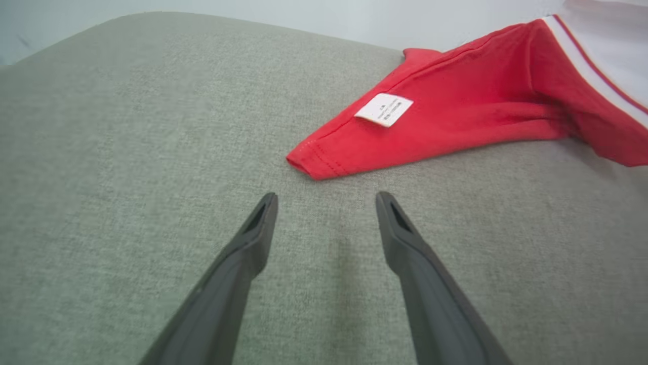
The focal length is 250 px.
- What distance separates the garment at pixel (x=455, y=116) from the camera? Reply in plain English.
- About 20.6 centimeters.
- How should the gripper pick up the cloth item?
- Pinch a fold of the fabric gently and lift slowly, without pulling on the tag.
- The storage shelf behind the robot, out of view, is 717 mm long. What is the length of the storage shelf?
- The storage shelf is 717 mm long.
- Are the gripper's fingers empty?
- Yes, they're holding nothing.
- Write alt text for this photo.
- A red piece of clothing with a white label lies on a grey-green fabric surface in front of two dark gripper fingers.
